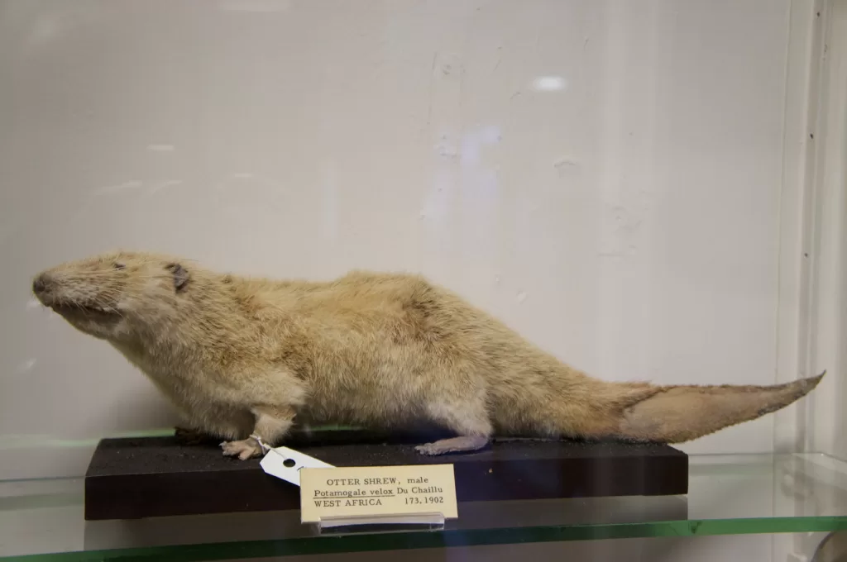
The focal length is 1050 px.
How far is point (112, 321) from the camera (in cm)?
69.0
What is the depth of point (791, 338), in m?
0.867
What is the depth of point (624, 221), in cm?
85.1
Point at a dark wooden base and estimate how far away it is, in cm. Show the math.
Position in the image: (475, 473)
Edge pixels: (85, 478), (686, 464)
Span in the image = sqrt((686 - 85)^2 + (478 - 464)^2) = 601 px
Real span ≈ 40.5 cm
Depth = focal length * real span / span in the image = 1050 * 40.5 / 601 = 70.8 cm
